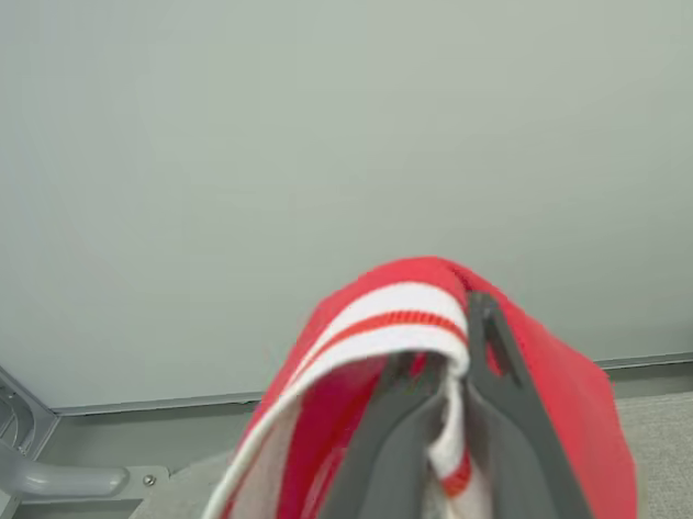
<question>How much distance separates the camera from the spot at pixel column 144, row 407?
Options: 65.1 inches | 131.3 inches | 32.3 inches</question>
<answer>32.3 inches</answer>
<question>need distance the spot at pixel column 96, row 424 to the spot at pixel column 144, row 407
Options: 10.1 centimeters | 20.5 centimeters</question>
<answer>10.1 centimeters</answer>
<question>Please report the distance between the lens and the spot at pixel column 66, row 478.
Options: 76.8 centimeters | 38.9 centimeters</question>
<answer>76.8 centimeters</answer>
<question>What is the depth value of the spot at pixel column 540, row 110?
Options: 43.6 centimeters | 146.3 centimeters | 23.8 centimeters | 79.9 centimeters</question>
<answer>43.6 centimeters</answer>
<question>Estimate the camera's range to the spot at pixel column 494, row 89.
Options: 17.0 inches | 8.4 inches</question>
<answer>17.0 inches</answer>
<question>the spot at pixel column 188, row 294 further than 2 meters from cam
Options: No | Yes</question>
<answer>No</answer>
